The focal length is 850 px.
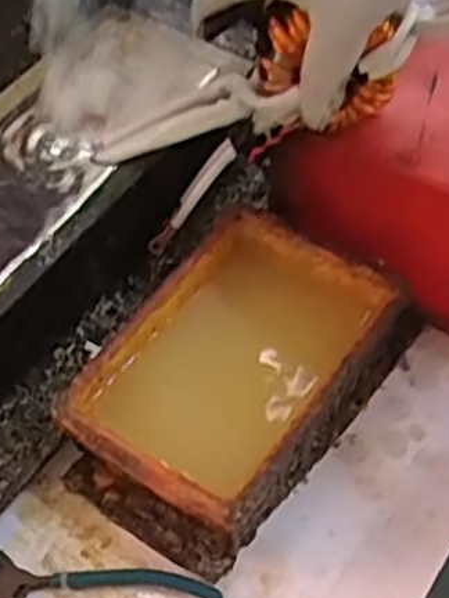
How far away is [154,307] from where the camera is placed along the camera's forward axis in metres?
0.53

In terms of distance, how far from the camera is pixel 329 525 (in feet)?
1.67

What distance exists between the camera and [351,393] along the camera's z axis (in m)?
0.55

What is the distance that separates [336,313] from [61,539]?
23.2 centimetres

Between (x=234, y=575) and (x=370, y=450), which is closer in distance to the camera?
(x=234, y=575)

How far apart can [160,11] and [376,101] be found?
24.1cm

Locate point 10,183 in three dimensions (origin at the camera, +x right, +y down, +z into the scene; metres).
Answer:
(-0.144, -0.078, 0.575)

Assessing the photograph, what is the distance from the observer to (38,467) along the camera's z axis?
51.4cm

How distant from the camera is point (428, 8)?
0.51 m

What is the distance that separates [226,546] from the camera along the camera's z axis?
49.1 cm

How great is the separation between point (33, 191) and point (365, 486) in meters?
0.29

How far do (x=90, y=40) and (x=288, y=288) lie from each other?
0.25 m

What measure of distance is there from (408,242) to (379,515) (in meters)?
0.17

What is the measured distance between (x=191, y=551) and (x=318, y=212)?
0.788 ft

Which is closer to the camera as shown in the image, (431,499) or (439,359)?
(431,499)

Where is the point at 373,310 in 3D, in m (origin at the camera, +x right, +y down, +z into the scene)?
(0.093, 0.008, 0.543)

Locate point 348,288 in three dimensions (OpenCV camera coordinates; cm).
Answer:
(7.9, -0.6, 55.3)

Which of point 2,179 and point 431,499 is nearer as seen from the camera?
point 431,499

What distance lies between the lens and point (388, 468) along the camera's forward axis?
0.53 metres

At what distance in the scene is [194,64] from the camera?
2.146 ft

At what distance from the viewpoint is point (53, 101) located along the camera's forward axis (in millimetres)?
610
